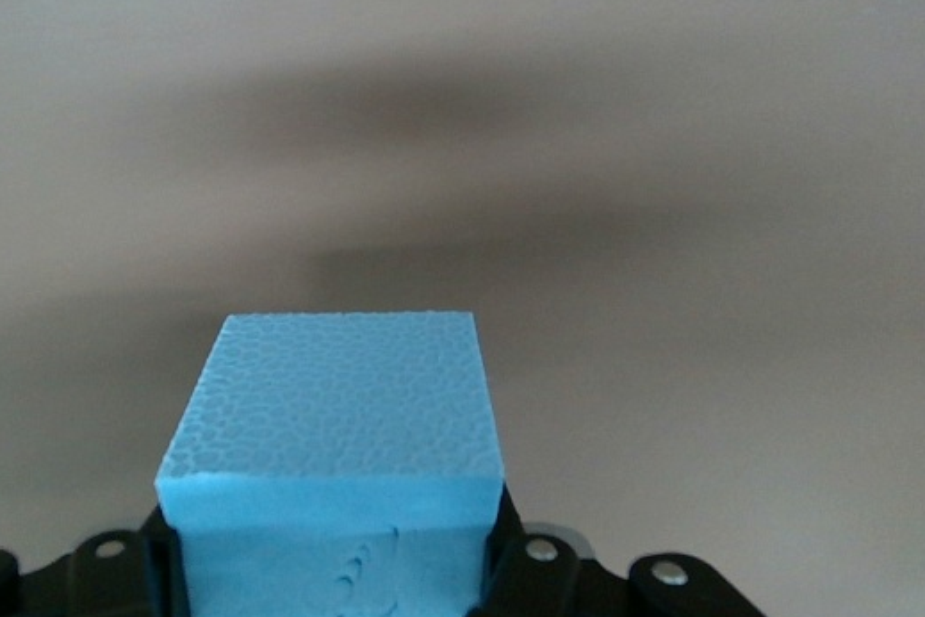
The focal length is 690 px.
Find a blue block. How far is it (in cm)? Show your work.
Position in the image: (330, 477)
Edges: (157, 477), (503, 477)
Span in the image = 503 - 157 = 346 px
Actual span ≈ 5.8 cm
Distance from the camera = focal length · actual span / span in the image = 690 · 5.8 / 346 = 11.6 cm
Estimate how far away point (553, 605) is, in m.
0.10
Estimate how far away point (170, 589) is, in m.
0.12
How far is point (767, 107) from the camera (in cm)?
24.1
